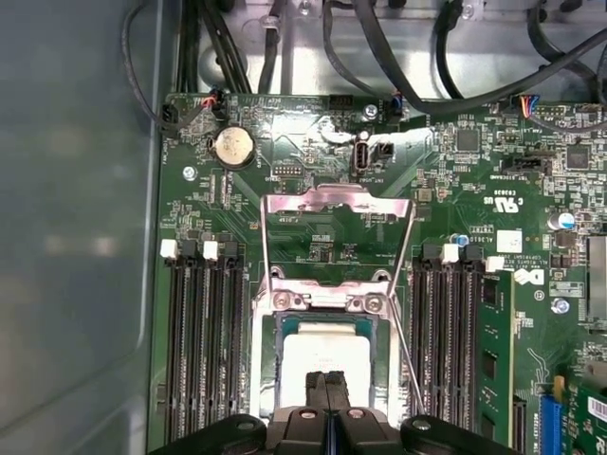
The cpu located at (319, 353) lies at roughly 185 mm from the camera.
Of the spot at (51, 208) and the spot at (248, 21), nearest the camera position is the spot at (51, 208).
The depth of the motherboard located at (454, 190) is 196 mm.
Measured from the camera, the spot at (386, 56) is 149 mm away.
